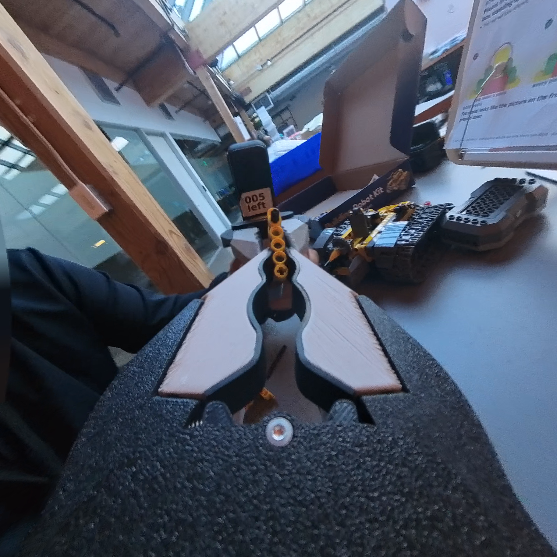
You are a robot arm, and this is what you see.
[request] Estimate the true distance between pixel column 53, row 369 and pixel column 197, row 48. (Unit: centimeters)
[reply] 592.4 centimeters
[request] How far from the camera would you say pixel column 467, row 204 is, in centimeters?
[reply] 28.0 centimeters
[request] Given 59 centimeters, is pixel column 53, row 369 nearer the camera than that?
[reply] yes
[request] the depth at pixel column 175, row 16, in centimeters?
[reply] 394.1 centimeters
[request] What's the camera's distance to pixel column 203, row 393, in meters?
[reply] 0.063 meters
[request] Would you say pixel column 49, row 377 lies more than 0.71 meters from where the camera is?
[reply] no
